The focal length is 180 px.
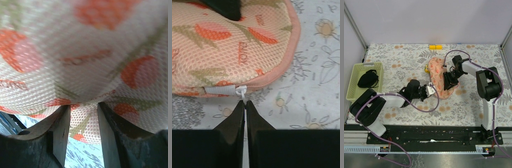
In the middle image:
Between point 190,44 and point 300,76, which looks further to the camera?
point 300,76

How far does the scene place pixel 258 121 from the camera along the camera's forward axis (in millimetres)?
99

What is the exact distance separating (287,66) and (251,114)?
6.1 centimetres

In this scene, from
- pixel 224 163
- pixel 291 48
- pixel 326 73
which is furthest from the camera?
pixel 326 73

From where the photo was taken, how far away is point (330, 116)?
0.170m

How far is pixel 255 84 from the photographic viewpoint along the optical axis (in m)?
0.141

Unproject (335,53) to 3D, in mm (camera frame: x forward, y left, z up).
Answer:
(179, -80, 31)

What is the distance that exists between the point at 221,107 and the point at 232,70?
73 mm

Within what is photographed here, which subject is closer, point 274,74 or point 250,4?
point 274,74

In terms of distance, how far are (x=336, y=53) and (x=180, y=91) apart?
0.497 ft

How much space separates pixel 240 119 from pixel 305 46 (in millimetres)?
121

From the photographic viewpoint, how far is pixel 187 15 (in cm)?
15.1

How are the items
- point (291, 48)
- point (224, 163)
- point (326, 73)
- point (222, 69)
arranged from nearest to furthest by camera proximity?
1. point (224, 163)
2. point (222, 69)
3. point (291, 48)
4. point (326, 73)

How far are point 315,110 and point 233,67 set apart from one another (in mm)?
93

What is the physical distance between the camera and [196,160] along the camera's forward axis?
0.031m

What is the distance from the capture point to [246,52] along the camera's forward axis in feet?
0.464

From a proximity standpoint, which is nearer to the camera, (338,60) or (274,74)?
(274,74)

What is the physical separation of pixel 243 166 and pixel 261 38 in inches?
4.03

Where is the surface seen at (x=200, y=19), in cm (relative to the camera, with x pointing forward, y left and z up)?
(14.9, 4.8, 5.5)

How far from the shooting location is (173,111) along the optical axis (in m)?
0.207

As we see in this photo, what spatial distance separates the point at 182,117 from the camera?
203 millimetres

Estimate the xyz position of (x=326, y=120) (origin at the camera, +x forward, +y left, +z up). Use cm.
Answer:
(17.0, -6.7, -3.5)

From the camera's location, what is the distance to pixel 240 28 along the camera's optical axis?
0.152m
